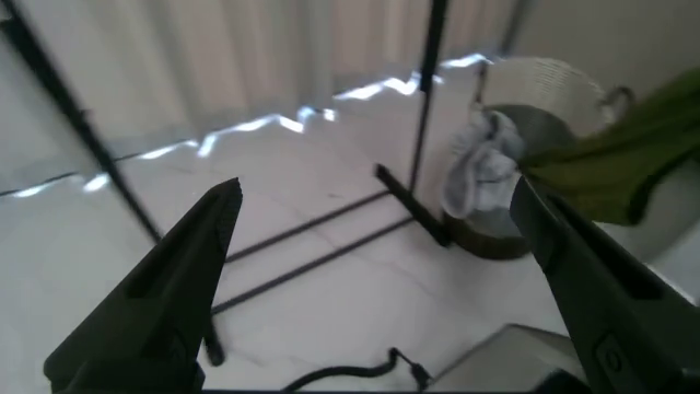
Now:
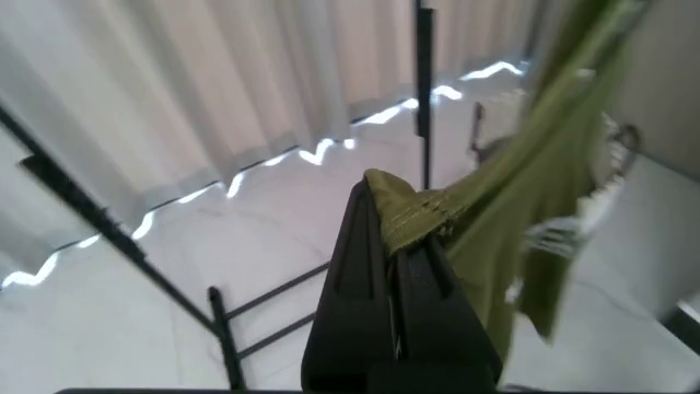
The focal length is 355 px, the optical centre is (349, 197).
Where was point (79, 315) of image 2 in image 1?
[18, 269]
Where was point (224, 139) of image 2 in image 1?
[202, 94]
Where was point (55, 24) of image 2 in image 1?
out of view
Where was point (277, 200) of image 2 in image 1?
[254, 163]
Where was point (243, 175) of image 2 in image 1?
[216, 136]
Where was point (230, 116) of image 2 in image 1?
[211, 69]
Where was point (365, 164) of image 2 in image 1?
[346, 135]
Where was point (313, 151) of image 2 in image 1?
[293, 118]
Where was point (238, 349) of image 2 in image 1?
[213, 305]
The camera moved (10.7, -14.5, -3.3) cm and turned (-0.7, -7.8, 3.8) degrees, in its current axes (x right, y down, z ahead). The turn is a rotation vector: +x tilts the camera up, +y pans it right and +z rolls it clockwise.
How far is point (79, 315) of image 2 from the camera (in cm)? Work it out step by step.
In image 1: (18, 269)
Lens distortion: too large to triangulate
Depth ≈ 120.6 cm
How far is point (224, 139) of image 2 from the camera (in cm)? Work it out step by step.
In image 1: (202, 94)
Lens distortion: small
Corrected for the turn = (202, 94) rotated by (0.7, 7.8, -3.8) degrees = (249, 102)
Shift in y = 102 - 139 = -37 px
Pixels from centre = 102 - 197 = -95 px
Depth = (focal length × move down - pixels from centre × move ahead) / shift = (355 × (-14.5) - (-95) × (-3.3)) / (-37) = (-5147.5 - 313.5) / (-37) = -5461 / (-37) = 147.6 cm
